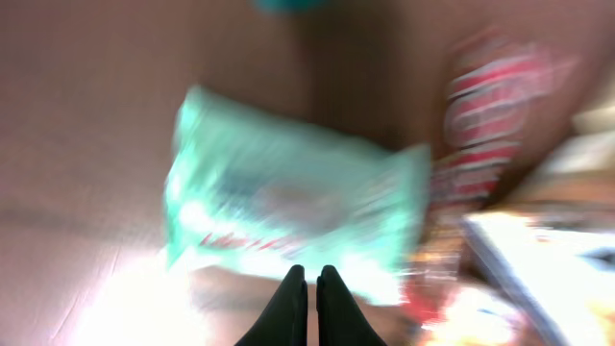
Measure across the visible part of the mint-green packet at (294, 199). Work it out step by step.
Actual size: about 8.5 cm
Opposite edges: (279, 278), (309, 124)
Size in pixels = sqrt((309 - 279)^2 + (278 - 124)^2) = 157 px
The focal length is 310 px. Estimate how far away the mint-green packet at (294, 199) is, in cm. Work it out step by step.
Distance = focal length * actual size / size in pixels = 310 * 8.5 / 157 = 16.8 cm
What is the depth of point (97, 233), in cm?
15.0
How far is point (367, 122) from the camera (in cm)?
18.0
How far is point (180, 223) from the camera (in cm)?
15.6
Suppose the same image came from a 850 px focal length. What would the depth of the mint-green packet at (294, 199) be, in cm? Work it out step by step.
Distance = focal length * actual size / size in pixels = 850 * 8.5 / 157 = 46.0 cm
